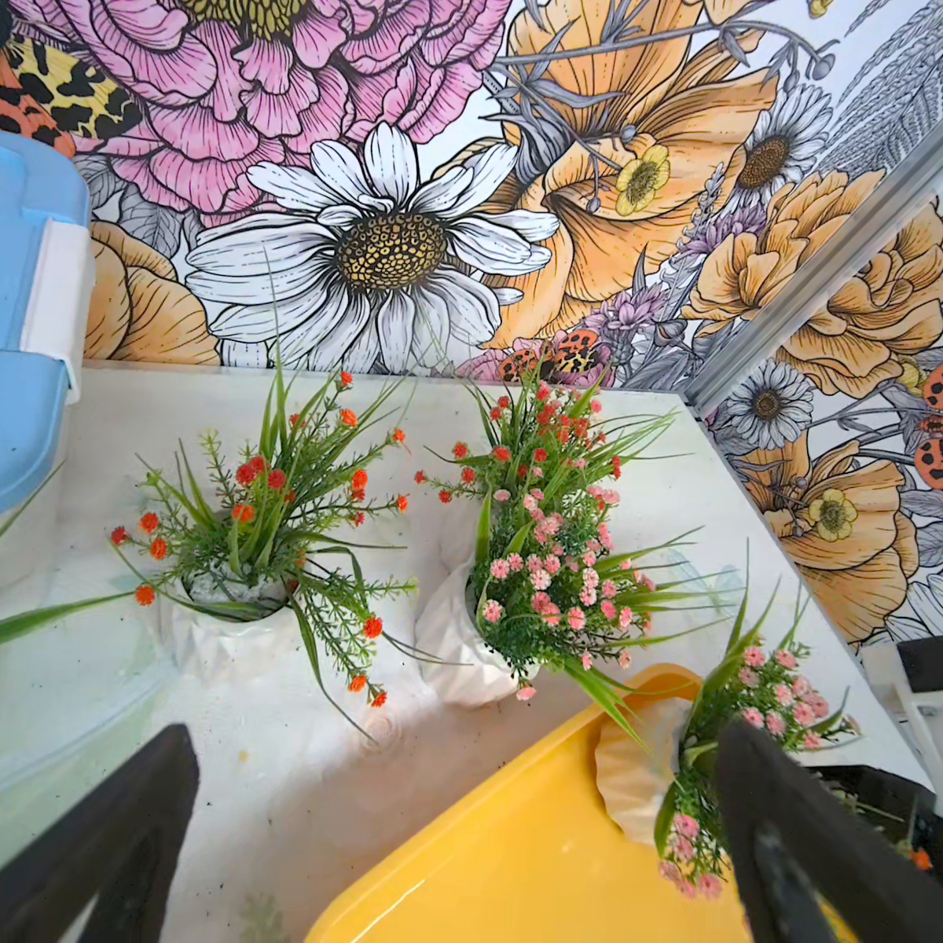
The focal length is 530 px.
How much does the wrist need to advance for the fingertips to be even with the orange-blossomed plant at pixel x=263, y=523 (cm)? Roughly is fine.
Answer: 17
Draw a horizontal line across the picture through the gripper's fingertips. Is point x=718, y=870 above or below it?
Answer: below
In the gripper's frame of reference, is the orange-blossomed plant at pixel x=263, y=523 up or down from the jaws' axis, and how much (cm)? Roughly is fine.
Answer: 6 down
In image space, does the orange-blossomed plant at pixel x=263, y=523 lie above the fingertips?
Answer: yes
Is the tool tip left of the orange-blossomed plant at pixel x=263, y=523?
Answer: no
